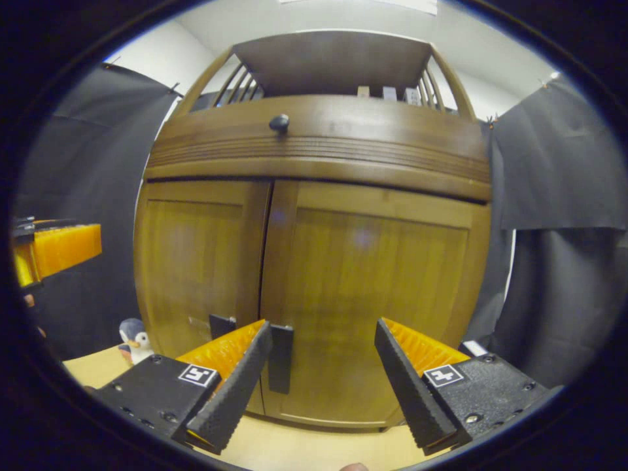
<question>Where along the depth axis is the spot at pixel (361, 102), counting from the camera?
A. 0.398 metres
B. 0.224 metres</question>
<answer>B</answer>
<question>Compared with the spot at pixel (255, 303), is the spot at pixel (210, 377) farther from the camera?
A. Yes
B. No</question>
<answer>B</answer>
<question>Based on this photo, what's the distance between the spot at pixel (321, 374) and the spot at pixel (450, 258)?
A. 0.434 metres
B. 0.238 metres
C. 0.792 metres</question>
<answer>B</answer>
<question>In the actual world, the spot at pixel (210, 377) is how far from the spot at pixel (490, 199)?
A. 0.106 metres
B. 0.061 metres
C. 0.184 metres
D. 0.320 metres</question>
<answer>D</answer>
